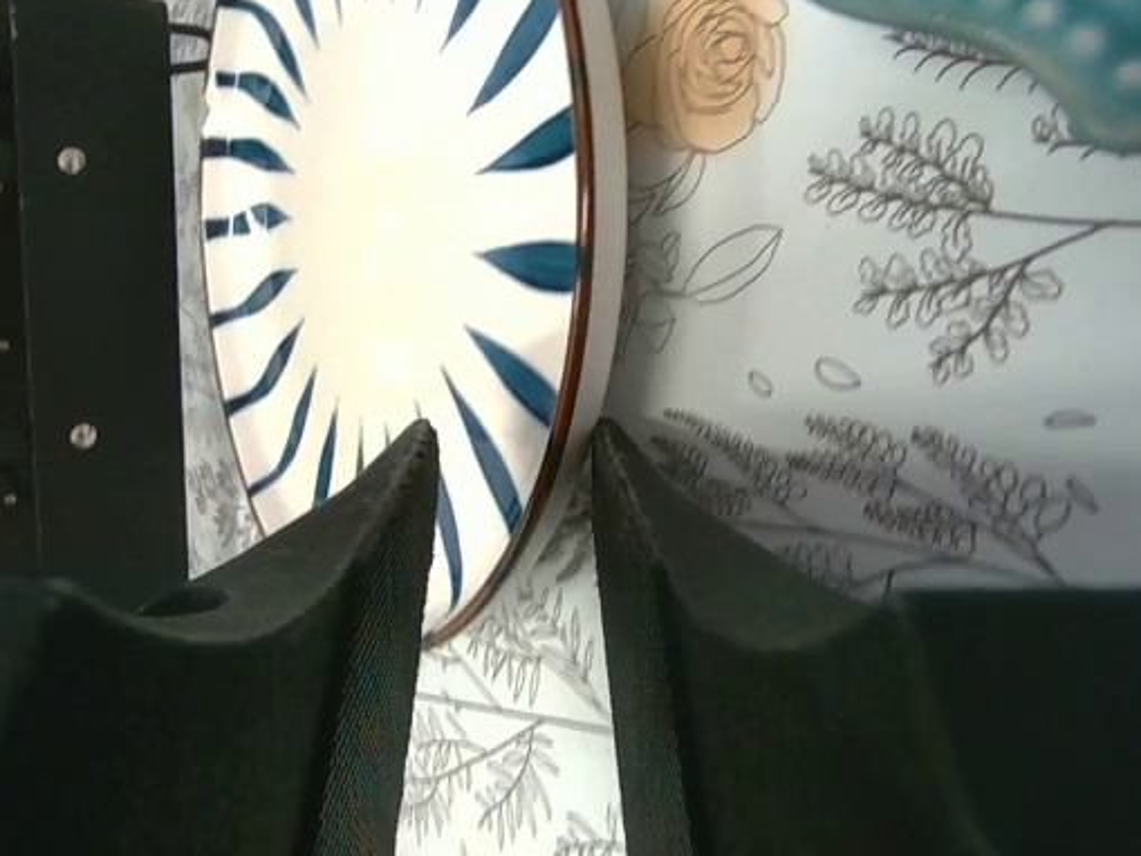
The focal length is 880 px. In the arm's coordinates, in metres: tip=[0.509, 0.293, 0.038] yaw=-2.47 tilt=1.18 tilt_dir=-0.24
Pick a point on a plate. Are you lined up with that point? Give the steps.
Plate: pixel (413, 137)
Where the gripper would land if it went straight down: (561, 435)
Offset right in the image ≈ -0.056 m
Offset up in the image ≈ 0.060 m
Image right, in the arm's axes = (cos(yaw), sin(yaw)) = (cos(-2.47), sin(-2.47)) = (-0.783, -0.622)
Image up, in the arm's axes = (-sin(yaw), cos(yaw)) = (0.622, -0.783)
Move = offset right × image right + offset up × image up = -0.056 × (-0.783, -0.622) + 0.060 × (0.622, -0.783) = (0.081, -0.012) m
Goal = tip + move = (0.509, 0.293) + (0.081, -0.012) = (0.590, 0.281) m
Distance to move = √(0.081² + (-0.012)²) = 0.082 m
Lined up (within 0.02 m)? 0.082 ≥ 0.02, so no
